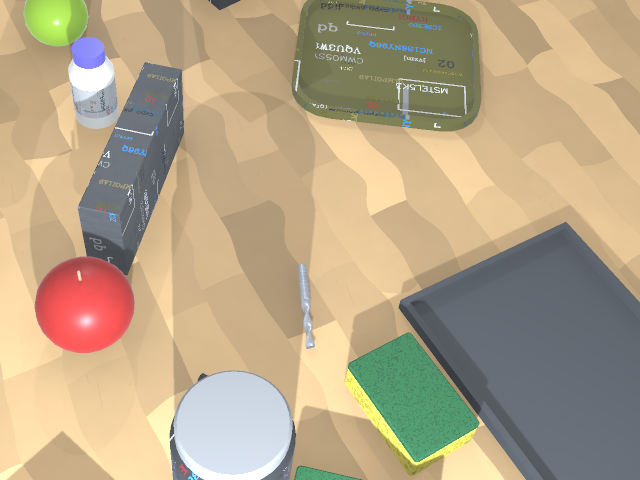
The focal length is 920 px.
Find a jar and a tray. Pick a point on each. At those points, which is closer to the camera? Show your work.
Jar: at (232, 430), depth ≈ 58.7 cm
Tray: at (388, 63), depth ≈ 101.2 cm
Comparison: 58.7 < 101.2
Closer: jar
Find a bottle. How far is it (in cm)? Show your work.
Pixel: (93, 84)
Opposite edges: (86, 37), (98, 128)
Size in the image = √((98 - 86)² + (128 - 37)²) = 92 px
Physical size ≈ 9.3 cm
Depth = focal length · physical size / size in the image = 920 · 9.3 / 92 = 93.0 cm
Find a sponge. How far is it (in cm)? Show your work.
Pixel: (410, 403)
Opposite edges: (375, 350), (448, 454)
Size in the image = √((448 - 375)² + (454 - 350)²) = 127 px
Physical size ≈ 10.0 cm
Depth = focal length · physical size / size in the image = 920 · 10.0 / 127 = 72.4 cm
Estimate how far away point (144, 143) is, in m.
0.798
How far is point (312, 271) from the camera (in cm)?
83.8
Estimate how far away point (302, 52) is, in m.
1.010
